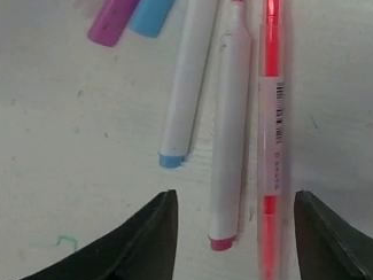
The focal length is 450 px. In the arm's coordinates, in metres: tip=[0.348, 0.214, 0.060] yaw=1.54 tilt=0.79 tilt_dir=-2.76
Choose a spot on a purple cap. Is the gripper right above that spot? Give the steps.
Purple cap: at (112, 11)
Going straight down, the gripper lands at: (273, 154)
Offset right in the picture ~ -0.071 m
Offset up in the picture ~ 0.059 m
Picture right, in the arm's axes = (cos(yaw), sin(yaw)) = (cos(1.54), sin(1.54)) = (0.031, 1.000)
Picture up, in the arm's axes = (-sin(yaw), cos(yaw)) = (-1.000, 0.031)
Move = offset right * picture right + offset up * picture up = -0.071 * (0.031, 1.000) + 0.059 * (-1.000, 0.031) = (-0.061, -0.069) m
Target = tip + move = (0.348, 0.214) + (-0.061, -0.069) = (0.287, 0.145) m
Length of the move = sqrt((-0.061)**2 + (-0.069)**2) = 0.092 m
Lined up (within 0.02 m)? 0.092 >= 0.02, so no
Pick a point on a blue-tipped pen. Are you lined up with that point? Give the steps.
Blue-tipped pen: at (194, 39)
Going straight down, the gripper lands at: (273, 154)
Offset right in the picture ~ -0.031 m
Offset up in the picture ~ 0.046 m
Picture right, in the arm's axes = (cos(yaw), sin(yaw)) = (cos(1.54), sin(1.54)) = (0.031, 1.000)
Picture up, in the arm's axes = (-sin(yaw), cos(yaw)) = (-1.000, 0.031)
Move = offset right * picture right + offset up * picture up = -0.031 * (0.031, 1.000) + 0.046 * (-1.000, 0.031) = (-0.047, -0.030) m
Target = tip + move = (0.348, 0.214) + (-0.047, -0.030) = (0.301, 0.184) m
Length of the move = sqrt((-0.047)**2 + (-0.030)**2) = 0.056 m
Lined up (within 0.02 m)? 0.056 >= 0.02, so no
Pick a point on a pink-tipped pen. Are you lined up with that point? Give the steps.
Pink-tipped pen: at (231, 120)
Going straight down, the gripper lands at: (273, 154)
Offset right in the picture ~ -0.015 m
Offset up in the picture ~ 0.015 m
Picture right, in the arm's axes = (cos(yaw), sin(yaw)) = (cos(1.54), sin(1.54)) = (0.031, 1.000)
Picture up, in the arm's axes = (-sin(yaw), cos(yaw)) = (-1.000, 0.031)
Move = offset right * picture right + offset up * picture up = -0.015 * (0.031, 1.000) + 0.015 * (-1.000, 0.031) = (-0.015, -0.015) m
Target = tip + move = (0.348, 0.214) + (-0.015, -0.015) = (0.333, 0.199) m
Length of the move = sqrt((-0.015)**2 + (-0.015)**2) = 0.021 m
Lined up (within 0.02 m)? 0.021 >= 0.02, so no
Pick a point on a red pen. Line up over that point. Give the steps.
Red pen: at (270, 108)
Going straight down, the gripper lands at: (273, 154)
Offset right in the picture ~ -0.002 m
Offset up in the picture ~ 0.019 m
Picture right, in the arm's axes = (cos(yaw), sin(yaw)) = (cos(1.54), sin(1.54)) = (0.031, 1.000)
Picture up, in the arm's axes = (-sin(yaw), cos(yaw)) = (-1.000, 0.031)
Move = offset right * picture right + offset up * picture up = -0.002 * (0.031, 1.000) + 0.019 * (-1.000, 0.031) = (-0.019, -0.001) m
Target = tip + move = (0.348, 0.214) + (-0.019, -0.001) = (0.329, 0.213) m
Length of the move = sqrt((-0.019)**2 + (-0.001)**2) = 0.019 m
Lined up before the move (within 0.02 m)? 0.019 < 0.02, so yes
